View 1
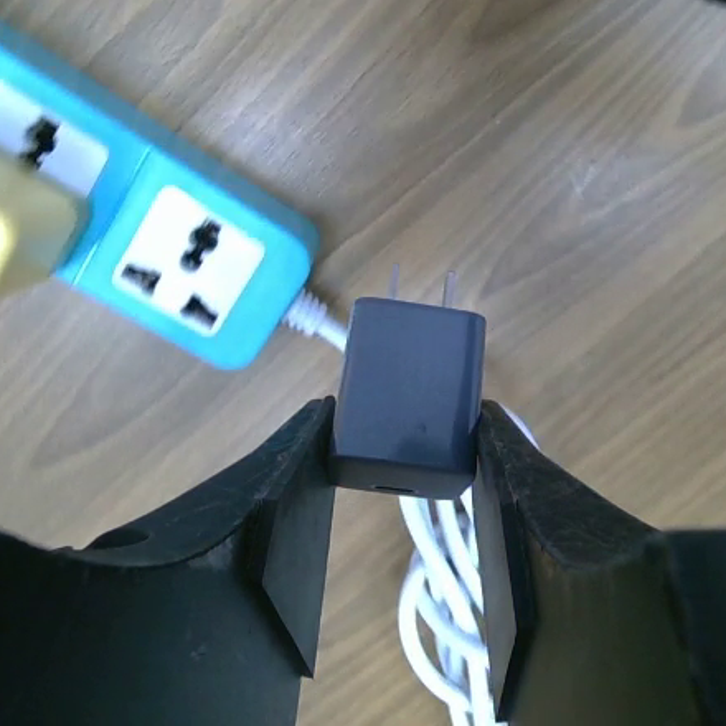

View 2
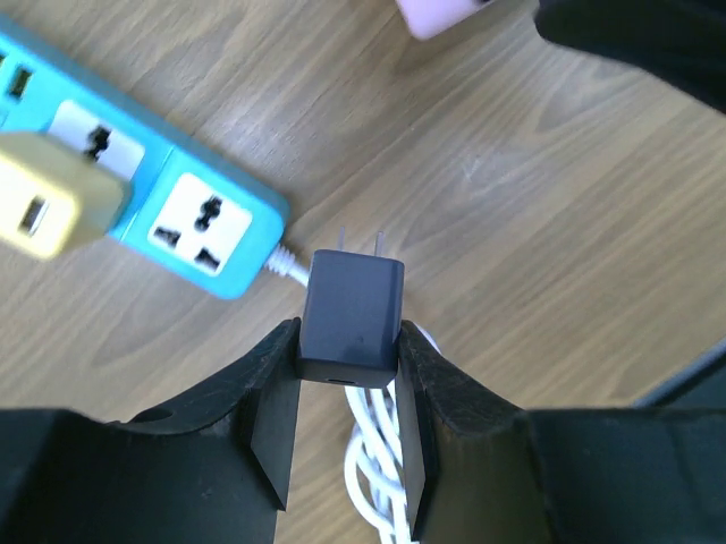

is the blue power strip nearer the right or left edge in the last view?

left

